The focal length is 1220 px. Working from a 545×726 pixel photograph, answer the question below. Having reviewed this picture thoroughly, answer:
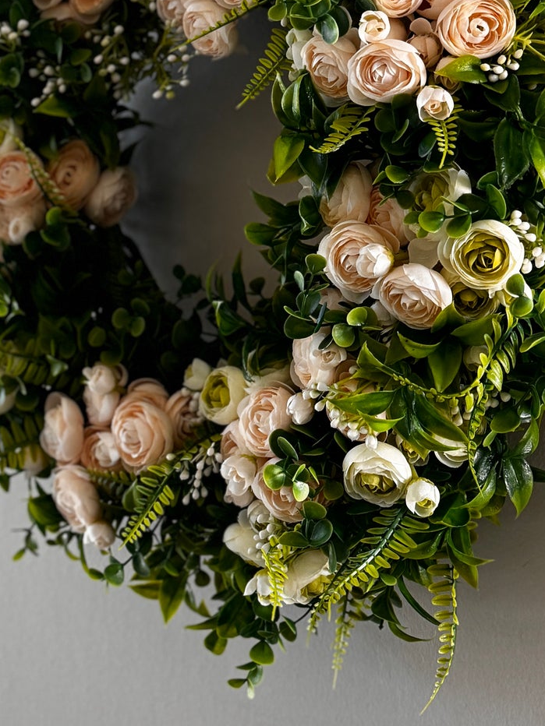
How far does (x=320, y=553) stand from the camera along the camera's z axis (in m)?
0.85

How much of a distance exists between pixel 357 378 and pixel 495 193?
0.49ft

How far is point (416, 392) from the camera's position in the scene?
2.52 ft

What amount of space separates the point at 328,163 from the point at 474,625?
39 cm

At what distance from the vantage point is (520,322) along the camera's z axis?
78 centimetres

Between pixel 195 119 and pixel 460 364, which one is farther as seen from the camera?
pixel 195 119

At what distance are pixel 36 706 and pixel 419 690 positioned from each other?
44 centimetres

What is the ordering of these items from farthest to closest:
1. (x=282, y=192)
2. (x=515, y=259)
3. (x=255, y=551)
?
(x=282, y=192) → (x=255, y=551) → (x=515, y=259)

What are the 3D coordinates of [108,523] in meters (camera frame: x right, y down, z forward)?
(-0.13, 0.12, 0.97)

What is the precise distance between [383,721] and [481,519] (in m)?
0.20

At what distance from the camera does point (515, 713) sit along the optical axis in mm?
978

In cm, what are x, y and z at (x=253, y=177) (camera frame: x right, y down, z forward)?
(-2, -16, 107)

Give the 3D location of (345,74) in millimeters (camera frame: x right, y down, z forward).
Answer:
(49, -192, 796)

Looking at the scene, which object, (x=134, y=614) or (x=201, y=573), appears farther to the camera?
(x=134, y=614)

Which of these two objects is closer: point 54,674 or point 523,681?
point 523,681

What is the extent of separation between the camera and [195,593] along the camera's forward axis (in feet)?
3.86

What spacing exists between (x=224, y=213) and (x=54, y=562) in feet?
1.34

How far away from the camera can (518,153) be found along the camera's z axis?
763mm

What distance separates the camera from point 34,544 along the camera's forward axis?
110cm

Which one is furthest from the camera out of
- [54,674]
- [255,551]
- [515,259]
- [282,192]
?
[54,674]

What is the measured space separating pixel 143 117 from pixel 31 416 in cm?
31

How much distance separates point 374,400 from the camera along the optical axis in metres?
0.78

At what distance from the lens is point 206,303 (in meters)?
1.05
